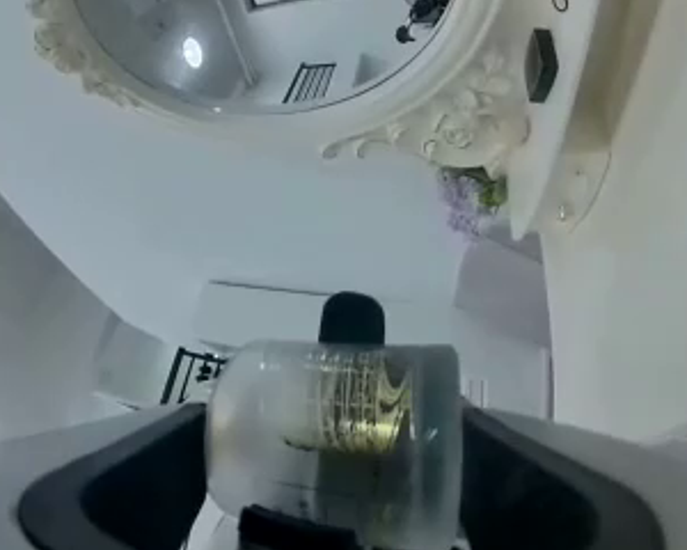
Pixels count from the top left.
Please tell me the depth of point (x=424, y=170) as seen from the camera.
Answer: Maybe 0.632 meters.
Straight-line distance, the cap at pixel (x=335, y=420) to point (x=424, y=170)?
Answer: Roughly 0.605 meters.
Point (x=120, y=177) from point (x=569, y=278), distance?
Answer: Around 1.041 meters, point to point.
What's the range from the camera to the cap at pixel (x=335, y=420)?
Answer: Roughly 0.099 meters.
